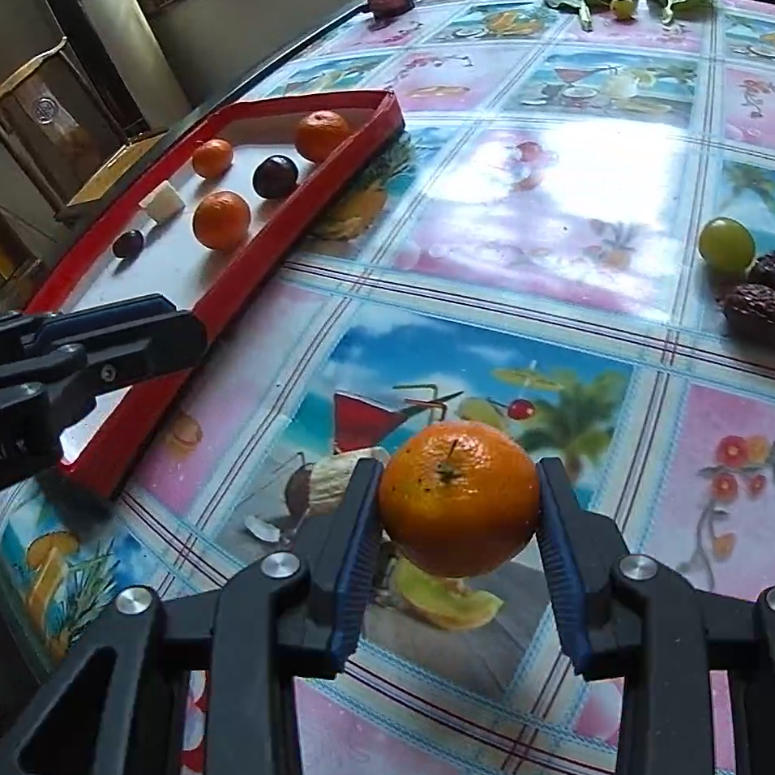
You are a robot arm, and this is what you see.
Q: left or right: which way does the red-rimmed white tray at pixel (224, 273) go to reach the orange at pixel (459, 489)?
A: right
Q: is the orange at pixel (459, 489) down or up from the red-rimmed white tray at pixel (224, 273) in the photo? one word answer
A: down
Q: Is the red-rimmed white tray at pixel (224, 273) closer to the camera than the orange at pixel (459, 489)? Answer closer if so, farther if not.
A: farther
Q: Is the orange at pixel (459, 489) narrow enough to fit between fingers that open to 50 mm?
A: yes
